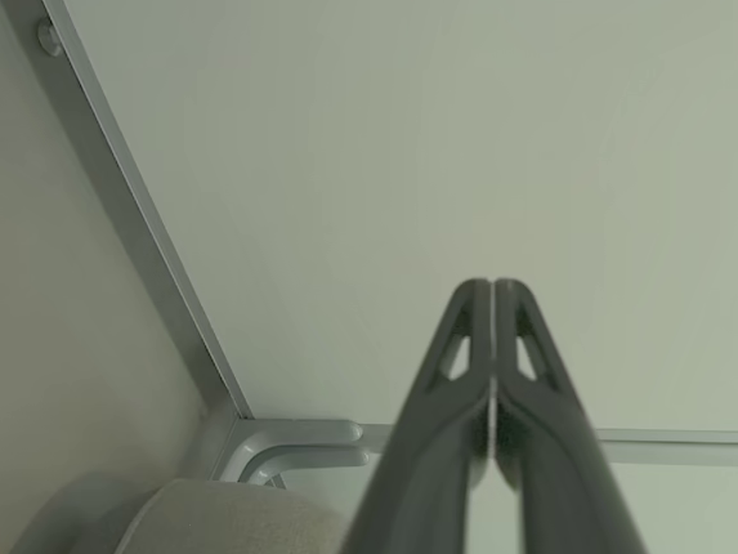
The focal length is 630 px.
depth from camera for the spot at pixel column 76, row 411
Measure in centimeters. roughly 72.3 cm
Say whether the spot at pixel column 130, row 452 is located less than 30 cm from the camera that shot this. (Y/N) N
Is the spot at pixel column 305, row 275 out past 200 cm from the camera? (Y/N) N
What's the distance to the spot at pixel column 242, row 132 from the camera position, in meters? roughly 0.640 m
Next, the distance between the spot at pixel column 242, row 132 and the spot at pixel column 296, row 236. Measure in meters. roughly 0.129 m
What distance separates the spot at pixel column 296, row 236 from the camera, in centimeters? roughly 71.0 cm
